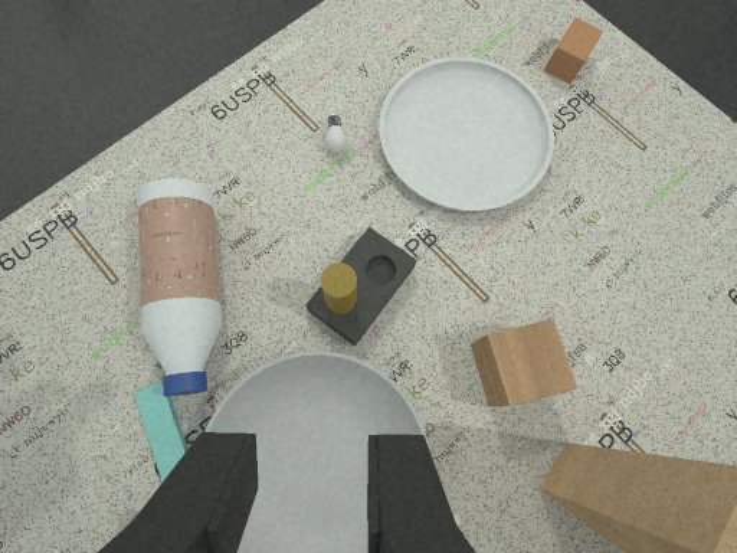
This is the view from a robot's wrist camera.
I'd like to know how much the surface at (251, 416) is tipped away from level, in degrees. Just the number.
38
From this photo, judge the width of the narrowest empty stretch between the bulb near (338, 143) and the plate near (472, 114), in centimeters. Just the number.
3.0
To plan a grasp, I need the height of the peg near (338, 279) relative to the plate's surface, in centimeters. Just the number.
5.4
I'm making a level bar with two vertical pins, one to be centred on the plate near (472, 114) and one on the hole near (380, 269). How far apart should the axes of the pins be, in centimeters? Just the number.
15.9
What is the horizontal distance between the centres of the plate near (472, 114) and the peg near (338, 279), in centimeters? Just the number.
19.7
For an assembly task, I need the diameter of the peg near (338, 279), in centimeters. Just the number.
2.4
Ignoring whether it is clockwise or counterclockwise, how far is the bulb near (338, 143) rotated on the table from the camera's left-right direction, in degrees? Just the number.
84
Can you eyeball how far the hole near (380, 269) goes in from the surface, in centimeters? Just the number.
0.8
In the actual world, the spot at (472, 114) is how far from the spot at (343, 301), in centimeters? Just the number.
23.8
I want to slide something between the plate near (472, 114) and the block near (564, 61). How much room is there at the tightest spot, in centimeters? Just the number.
3.4
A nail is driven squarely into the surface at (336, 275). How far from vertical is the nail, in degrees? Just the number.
0
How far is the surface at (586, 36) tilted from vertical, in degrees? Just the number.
90
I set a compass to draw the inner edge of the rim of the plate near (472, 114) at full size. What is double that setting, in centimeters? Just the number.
15.1
